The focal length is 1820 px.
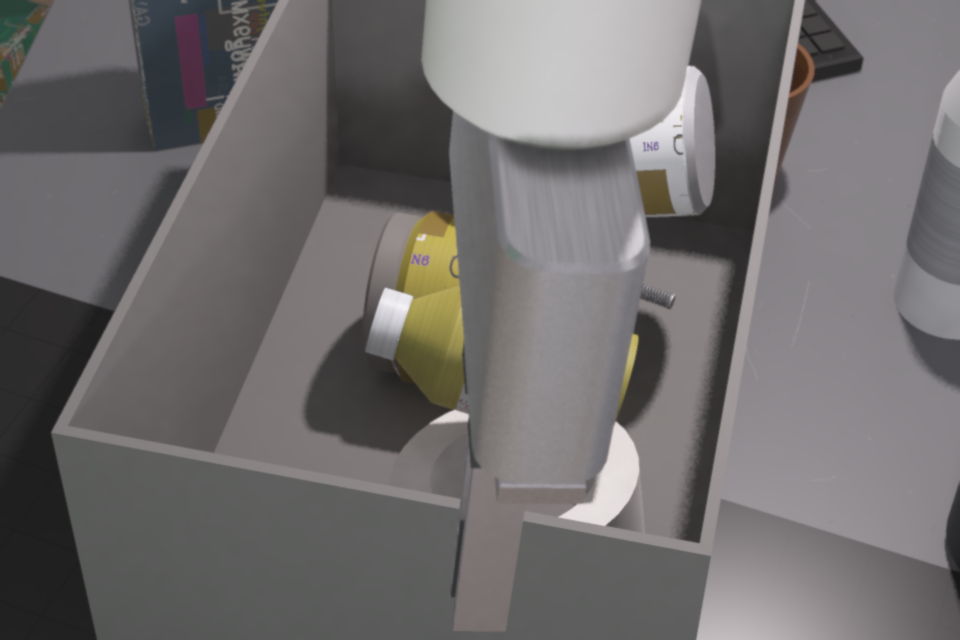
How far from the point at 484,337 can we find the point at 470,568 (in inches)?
4.98

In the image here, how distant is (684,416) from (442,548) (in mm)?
274

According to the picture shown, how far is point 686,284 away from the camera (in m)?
1.02

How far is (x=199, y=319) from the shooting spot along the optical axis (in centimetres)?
86.2

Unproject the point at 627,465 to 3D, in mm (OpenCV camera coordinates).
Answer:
(66, 65, 813)

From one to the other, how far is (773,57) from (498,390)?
654 millimetres

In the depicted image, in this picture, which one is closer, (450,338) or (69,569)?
(450,338)

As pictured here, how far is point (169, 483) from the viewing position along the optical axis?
2.352ft

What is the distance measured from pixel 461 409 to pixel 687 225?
0.979 ft

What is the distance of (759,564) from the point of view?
0.89 metres

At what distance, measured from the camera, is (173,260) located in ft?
2.65

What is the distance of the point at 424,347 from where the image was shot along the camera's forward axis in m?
0.79

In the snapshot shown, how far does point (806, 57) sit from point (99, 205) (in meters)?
0.42

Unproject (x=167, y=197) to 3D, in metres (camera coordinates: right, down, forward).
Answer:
(-0.184, -0.072, 1.070)

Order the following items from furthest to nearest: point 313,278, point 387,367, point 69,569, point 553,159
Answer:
point 313,278 → point 387,367 → point 69,569 → point 553,159

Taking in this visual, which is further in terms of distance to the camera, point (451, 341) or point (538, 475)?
point (451, 341)

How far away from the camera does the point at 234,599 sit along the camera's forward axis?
0.76 metres

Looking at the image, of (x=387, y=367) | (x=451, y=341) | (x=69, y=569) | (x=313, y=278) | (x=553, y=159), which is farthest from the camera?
(x=313, y=278)

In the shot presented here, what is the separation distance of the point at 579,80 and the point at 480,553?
0.532ft

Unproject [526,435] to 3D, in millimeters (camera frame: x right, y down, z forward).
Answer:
(9, 23, 355)

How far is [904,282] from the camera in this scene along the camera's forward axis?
100.0cm

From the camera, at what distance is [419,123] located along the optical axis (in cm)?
105.3

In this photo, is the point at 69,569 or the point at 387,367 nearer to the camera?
the point at 69,569
